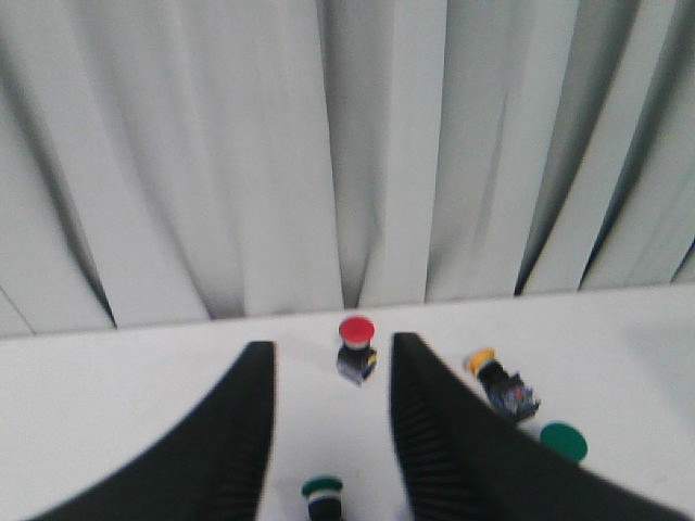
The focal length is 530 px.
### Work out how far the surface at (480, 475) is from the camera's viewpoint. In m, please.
roughly 0.069 m

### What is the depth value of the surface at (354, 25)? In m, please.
roughly 0.458 m

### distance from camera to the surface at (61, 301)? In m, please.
roughly 0.640 m

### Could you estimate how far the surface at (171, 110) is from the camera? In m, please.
roughly 0.511 m

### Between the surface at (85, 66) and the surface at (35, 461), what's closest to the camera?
the surface at (85, 66)

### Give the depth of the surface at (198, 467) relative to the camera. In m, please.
roughly 0.069 m

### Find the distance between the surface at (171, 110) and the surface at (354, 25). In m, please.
roughly 0.192 m

